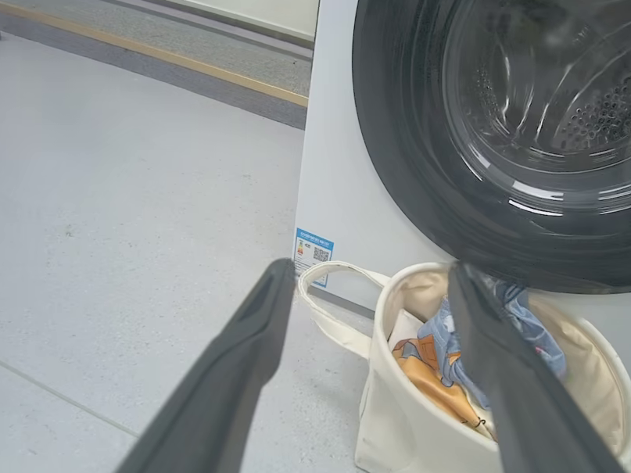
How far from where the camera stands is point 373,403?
432mm

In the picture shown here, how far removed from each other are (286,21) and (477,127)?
43.00 inches

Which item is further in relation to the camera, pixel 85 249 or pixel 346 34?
pixel 85 249

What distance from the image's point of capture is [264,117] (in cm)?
126.7

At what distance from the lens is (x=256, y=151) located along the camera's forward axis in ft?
3.62

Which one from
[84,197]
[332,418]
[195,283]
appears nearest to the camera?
[332,418]

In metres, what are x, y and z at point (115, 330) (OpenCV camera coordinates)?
(-0.302, 0.144, 0.646)

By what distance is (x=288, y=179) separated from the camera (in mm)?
1008

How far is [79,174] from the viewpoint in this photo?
94.6 centimetres

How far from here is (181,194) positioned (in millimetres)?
930

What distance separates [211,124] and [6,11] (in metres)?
0.89

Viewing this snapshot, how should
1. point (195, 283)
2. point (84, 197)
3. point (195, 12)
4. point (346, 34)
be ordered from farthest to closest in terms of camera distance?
1. point (195, 12)
2. point (84, 197)
3. point (195, 283)
4. point (346, 34)

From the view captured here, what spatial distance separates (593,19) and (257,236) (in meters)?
0.68

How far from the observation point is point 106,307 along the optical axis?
2.230ft

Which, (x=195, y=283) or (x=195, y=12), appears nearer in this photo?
(x=195, y=283)

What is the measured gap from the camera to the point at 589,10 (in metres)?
0.32

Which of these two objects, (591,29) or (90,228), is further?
(90,228)

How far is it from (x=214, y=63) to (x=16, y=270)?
2.637ft

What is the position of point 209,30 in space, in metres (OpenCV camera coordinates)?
(-0.370, -0.729, 1.417)

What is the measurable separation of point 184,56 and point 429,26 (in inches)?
41.54

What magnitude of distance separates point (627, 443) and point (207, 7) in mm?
1618

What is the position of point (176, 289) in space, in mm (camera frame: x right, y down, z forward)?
(-237, 92, 717)

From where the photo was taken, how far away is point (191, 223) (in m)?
0.86
